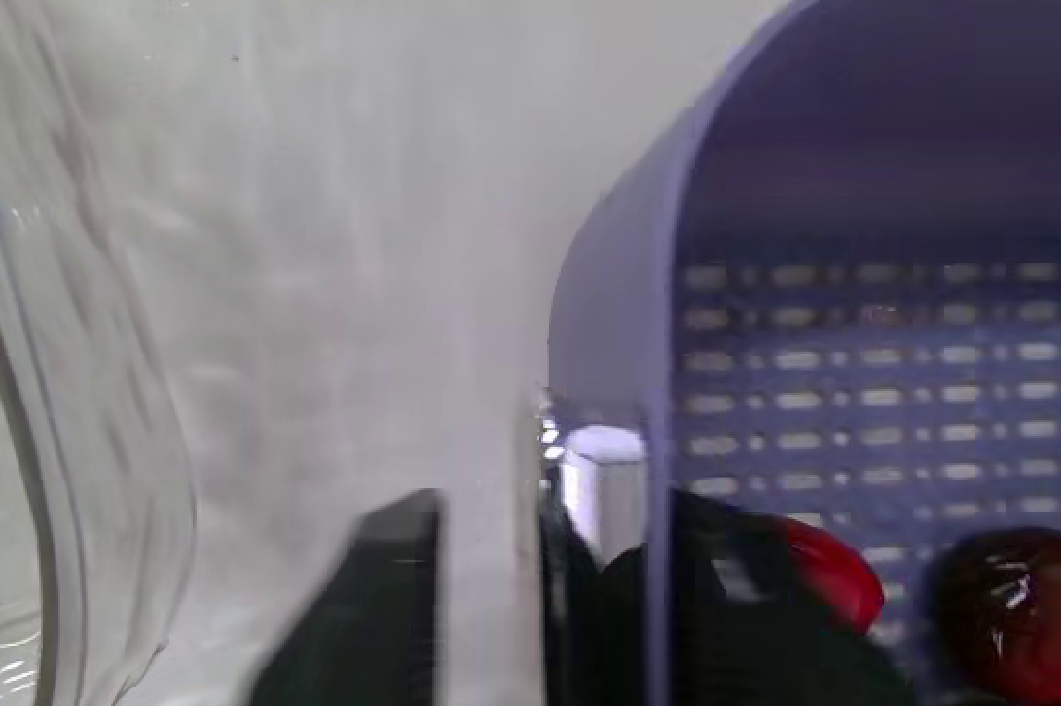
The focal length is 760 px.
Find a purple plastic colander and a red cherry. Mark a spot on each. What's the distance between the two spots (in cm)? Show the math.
Purple plastic colander: at (834, 288), depth: about 14.2 cm
Red cherry: at (1015, 594), depth: about 13.7 cm
Offset in the image plane: about 6.5 cm
Depth offset = 14.2 - 13.7 = 0.5 cm
Distance = sqrt(offset in the image plane^2 + depth offset^2) = sqrt(6.5^2 + 0.5^2) = 6.5 cm
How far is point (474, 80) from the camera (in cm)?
13.2
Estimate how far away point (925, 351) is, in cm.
14.7
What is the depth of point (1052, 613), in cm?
13.5
